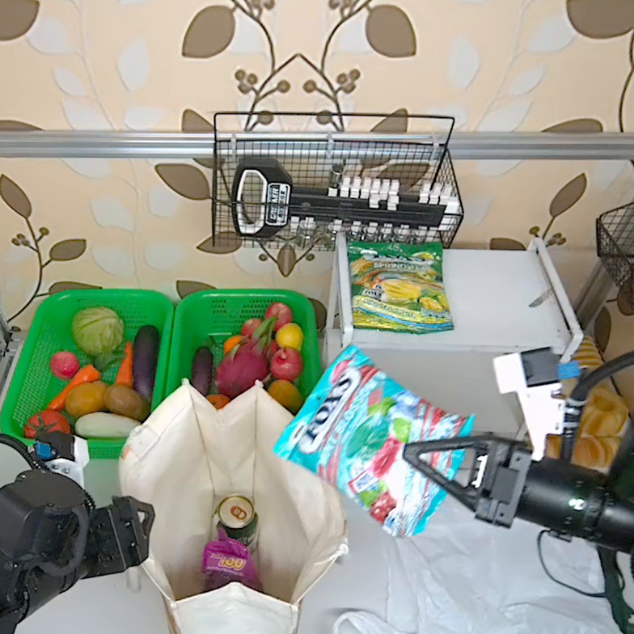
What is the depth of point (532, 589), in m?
0.880
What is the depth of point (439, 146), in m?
0.913
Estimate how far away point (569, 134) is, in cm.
92.4
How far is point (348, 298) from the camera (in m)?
0.777
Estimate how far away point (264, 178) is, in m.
0.819
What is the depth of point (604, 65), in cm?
85.5
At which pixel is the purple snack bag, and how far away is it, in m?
(224, 560), 0.783 m
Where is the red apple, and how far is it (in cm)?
(281, 357), 109.4 cm
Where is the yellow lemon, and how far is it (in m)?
(289, 336), 1.126 m
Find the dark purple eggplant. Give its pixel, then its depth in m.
(146, 341), 1.148 m
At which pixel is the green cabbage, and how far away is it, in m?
(99, 330), 1.130 m
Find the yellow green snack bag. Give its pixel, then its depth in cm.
(403, 287), 77.9 cm
